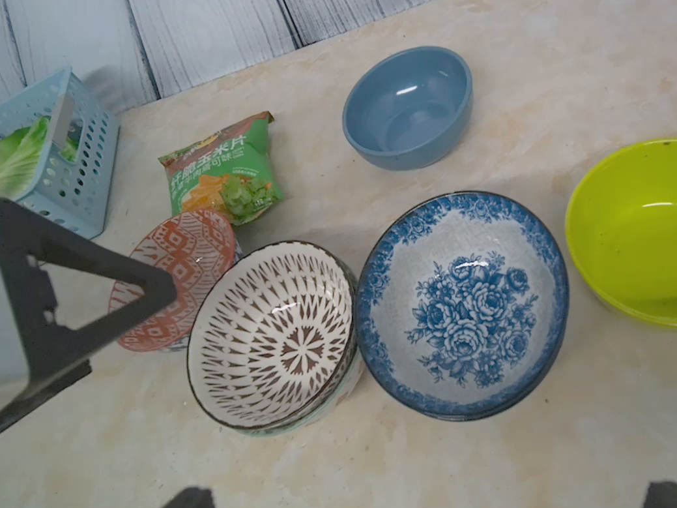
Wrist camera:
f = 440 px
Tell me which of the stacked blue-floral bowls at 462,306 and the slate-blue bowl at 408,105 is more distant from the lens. The slate-blue bowl.
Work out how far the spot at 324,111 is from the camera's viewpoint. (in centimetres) 46.3 cm.
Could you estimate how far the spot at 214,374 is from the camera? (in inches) 11.6 in.
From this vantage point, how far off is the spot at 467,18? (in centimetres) 42.6 cm.
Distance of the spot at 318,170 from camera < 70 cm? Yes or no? Yes.
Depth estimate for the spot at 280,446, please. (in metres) 0.319 m.
